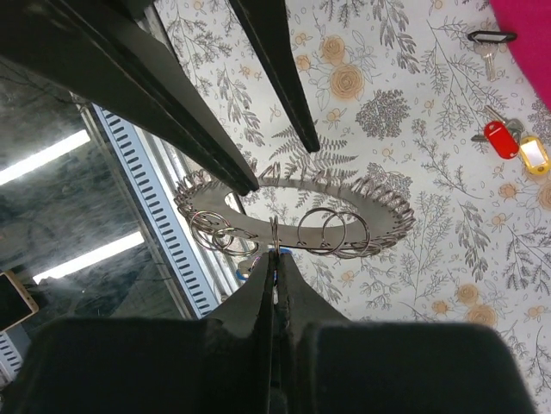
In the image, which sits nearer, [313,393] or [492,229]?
[313,393]

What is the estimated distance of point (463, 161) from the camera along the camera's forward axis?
0.408m

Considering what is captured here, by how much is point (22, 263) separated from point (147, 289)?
0.207 metres

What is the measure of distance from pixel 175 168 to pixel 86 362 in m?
0.446

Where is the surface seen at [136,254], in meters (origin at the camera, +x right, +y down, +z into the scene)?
(-0.209, 0.063, 0.493)

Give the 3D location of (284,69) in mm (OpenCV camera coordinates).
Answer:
(2, -41, 99)

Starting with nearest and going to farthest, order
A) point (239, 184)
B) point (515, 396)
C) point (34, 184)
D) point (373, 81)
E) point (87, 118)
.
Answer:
1. point (515, 396)
2. point (239, 184)
3. point (373, 81)
4. point (87, 118)
5. point (34, 184)

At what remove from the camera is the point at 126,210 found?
0.478 meters

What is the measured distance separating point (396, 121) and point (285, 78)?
0.344m

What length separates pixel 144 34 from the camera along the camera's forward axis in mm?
113

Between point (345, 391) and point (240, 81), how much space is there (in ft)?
1.409

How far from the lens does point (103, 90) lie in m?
0.086

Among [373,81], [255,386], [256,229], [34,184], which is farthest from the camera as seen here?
[34,184]

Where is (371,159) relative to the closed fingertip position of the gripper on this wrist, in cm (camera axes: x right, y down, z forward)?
(11.7, -8.2, 27.2)

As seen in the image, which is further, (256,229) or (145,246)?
(145,246)

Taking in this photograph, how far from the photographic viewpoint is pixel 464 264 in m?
0.438

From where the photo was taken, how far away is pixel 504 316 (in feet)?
1.474

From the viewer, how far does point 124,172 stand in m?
0.465

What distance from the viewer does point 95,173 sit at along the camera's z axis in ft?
1.542

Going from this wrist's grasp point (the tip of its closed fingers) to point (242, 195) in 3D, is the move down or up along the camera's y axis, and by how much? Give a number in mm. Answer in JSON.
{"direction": "up", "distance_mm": 25}

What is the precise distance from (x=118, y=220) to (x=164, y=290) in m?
0.123

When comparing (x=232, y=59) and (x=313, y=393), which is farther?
(x=232, y=59)

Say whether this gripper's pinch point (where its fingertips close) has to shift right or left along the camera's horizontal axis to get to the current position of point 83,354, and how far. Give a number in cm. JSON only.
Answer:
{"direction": "left", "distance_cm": 1.8}

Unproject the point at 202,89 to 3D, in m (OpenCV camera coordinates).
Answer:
(-0.096, -0.154, 0.426)

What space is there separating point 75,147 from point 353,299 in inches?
17.38

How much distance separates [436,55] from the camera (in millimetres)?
384

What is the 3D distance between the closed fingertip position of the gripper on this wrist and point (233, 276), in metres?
0.348
